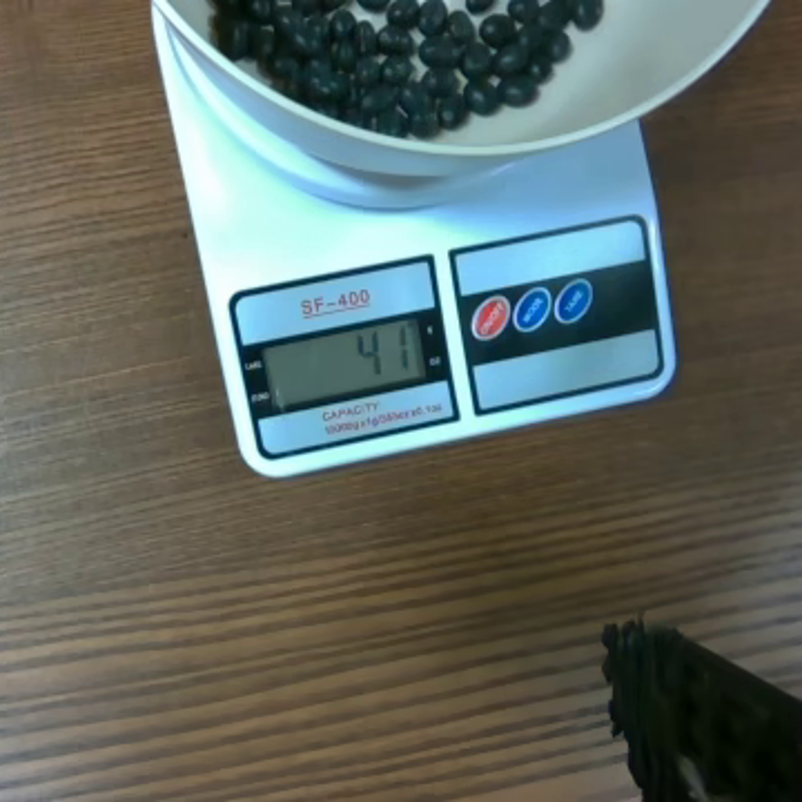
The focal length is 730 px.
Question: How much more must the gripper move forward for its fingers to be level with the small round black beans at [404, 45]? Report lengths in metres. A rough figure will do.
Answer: 0.16m.

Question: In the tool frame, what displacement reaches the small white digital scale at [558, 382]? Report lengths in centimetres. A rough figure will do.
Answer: Right by 9cm, down by 3cm, forward by 15cm.

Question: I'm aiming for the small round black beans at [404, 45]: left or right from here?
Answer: Right.

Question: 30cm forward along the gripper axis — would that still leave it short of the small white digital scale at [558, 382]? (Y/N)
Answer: N.

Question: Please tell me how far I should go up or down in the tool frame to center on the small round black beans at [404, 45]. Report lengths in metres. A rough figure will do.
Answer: Up by 0.07m.

